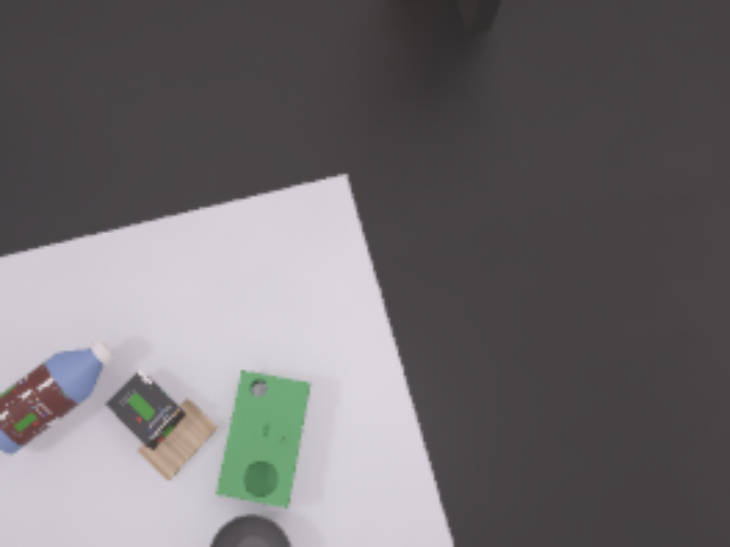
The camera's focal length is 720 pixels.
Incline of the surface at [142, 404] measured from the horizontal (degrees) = 11
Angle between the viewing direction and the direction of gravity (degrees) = 16
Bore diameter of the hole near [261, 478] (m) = 0.04
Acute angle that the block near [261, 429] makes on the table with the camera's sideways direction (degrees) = 81
